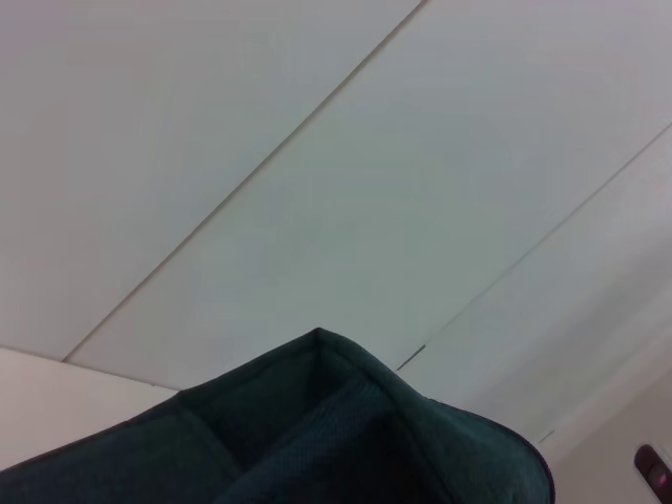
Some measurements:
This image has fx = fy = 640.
Q1. Camera-wise, pixel [486, 415] or pixel [625, 436], which is closer? Answer in JSON.
A1. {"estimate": "pixel [486, 415]"}

Q2. distance camera pixel [526, 416]
(in cm) Answer in JSON.
A2. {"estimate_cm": 115.8}

Q3. Depth reading at pixel [592, 268], in cm? Answer in JSON.
A3. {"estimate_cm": 82.6}

